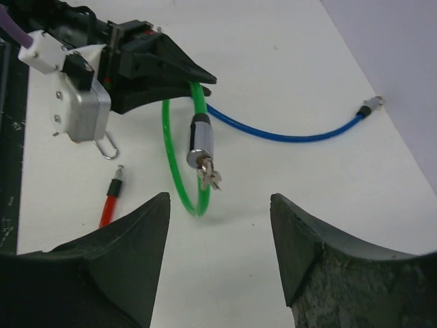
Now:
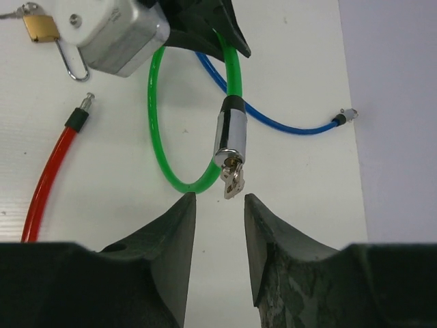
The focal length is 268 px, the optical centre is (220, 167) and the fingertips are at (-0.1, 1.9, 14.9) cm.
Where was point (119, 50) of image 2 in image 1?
[83, 123]
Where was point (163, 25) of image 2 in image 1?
[103, 95]
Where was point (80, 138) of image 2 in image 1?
[121, 201]
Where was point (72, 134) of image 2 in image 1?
[112, 200]
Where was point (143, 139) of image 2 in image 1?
[169, 187]
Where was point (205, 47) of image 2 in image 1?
[173, 93]
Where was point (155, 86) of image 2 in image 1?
[170, 140]
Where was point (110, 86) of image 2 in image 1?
[135, 154]
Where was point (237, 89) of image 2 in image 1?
[200, 109]
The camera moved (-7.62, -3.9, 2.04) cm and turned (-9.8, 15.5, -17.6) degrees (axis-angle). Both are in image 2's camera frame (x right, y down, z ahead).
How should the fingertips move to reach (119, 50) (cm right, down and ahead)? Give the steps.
Match in image 1: (83, 123)
Lens distortion: small
Corrected for the turn = (83, 123) rotated by (9.8, -15.5, 17.6) degrees = (-4, -5)
Shift in x = -4 - 119 = -123 px
Pixels from centre = -4 - 220 = -224 px
Depth = (focal length * move right - pixels from centre * move ahead) / shift = (268 * (-7.62) - (-224) * 2.04) / (-123) = (-2042.16 - (-456.96)) / (-123) = -1585.2 / (-123) = 12.9 cm
Right of the camera = (x - centre x) * depth / focal length = (119 - 220) * 12.9 / 268 = -4.9 cm
Down from the camera = (y - centre y) * depth / focal length = (50 - 167) * 12.9 / 268 = -5.6 cm
From the fingertips = (right, down, depth) - fingertips = (-4.9, -5.6, 12.9) - (-0.1, 1.9, 14.9) = (-4.8, -7.5, -2.0) cm
Between the fingers? no
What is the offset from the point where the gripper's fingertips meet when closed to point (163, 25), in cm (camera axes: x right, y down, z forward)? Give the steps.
Match in image 1: (103, 95)
Lens distortion: small
Corrected for the turn = (103, 95) rotated by (9.8, -15.5, 17.6) degrees = (33, -29)
Shift in x = 33 - 163 = -130 px
Pixels from centre = 33 - 220 = -187 px
Depth = (focal length * move right - pixels from centre * move ahead) / shift = (268 * (-7.62) - (-187) * 2.04) / (-130) = (-2042.16 - (-381.48)) / (-130) = -1660.68 / (-130) = 12.8 cm
Right of the camera = (x - centre x) * depth / focal length = (163 - 220) * 12.8 / 268 = -2.7 cm
Down from the camera = (y - centre y) * depth / focal length = (25 - 167) * 12.8 / 268 = -6.8 cm
From the fingertips = (right, down, depth) - fingertips = (-2.7, -6.8, 12.8) - (-0.1, 1.9, 14.9) = (-2.6, -8.7, -2.1) cm
Between the fingers? no
